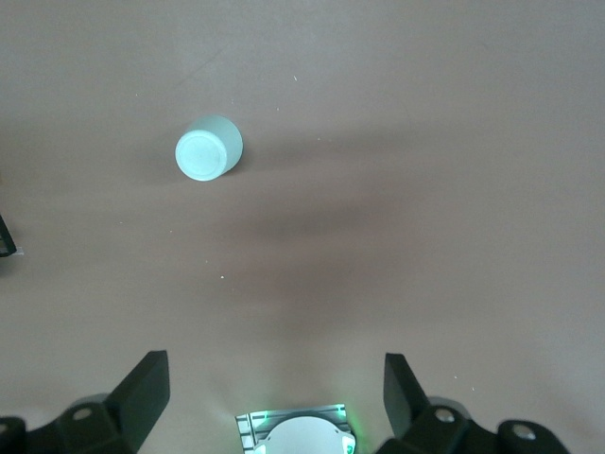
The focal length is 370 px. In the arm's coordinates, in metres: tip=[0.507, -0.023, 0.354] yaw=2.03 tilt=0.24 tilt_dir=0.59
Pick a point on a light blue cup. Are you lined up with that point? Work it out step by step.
Light blue cup: pixel (209, 150)
Spot straight below the gripper: (285, 182)
Error right in the picture: about -0.081 m
Error up in the picture: about 0.056 m
Picture right, in the arm's axes = (cos(yaw), sin(yaw)) = (cos(2.03), sin(2.03)) = (-0.443, 0.896)
Picture up, in the arm's axes = (-sin(yaw), cos(yaw)) = (-0.896, -0.443)
Move = error right * picture right + error up * picture up = -0.081 * (-0.443, 0.896) + 0.056 * (-0.896, -0.443) = (-0.014, -0.097) m
Target = tip + move = (0.507, -0.023) + (-0.014, -0.097) = (0.493, -0.120) m
Length of the move = sqrt((-0.014)^2 + (-0.097)^2) = 0.098 m
Lined up (within 0.02 m)? 0.098 >= 0.02, so no
